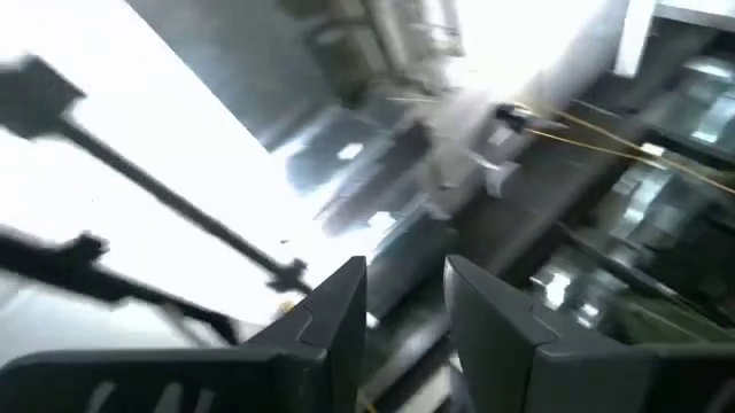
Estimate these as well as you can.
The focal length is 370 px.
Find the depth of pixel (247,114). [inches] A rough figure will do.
~81 in.

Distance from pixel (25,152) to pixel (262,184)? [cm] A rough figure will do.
~100 cm.

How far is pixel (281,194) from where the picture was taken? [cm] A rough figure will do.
~229 cm.

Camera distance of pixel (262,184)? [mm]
~2031 mm.

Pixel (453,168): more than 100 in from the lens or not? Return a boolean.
True

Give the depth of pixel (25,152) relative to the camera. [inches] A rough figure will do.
~45 in.

